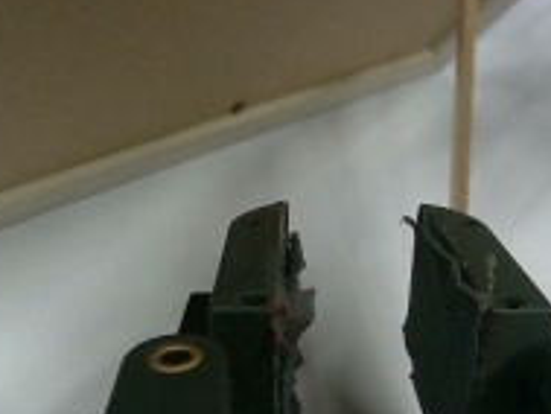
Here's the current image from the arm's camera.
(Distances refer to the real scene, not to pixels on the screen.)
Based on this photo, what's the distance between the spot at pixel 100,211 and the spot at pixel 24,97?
Approx. 7.8 cm
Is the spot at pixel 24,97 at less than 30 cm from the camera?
Yes
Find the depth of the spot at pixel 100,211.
Approx. 23.2 cm
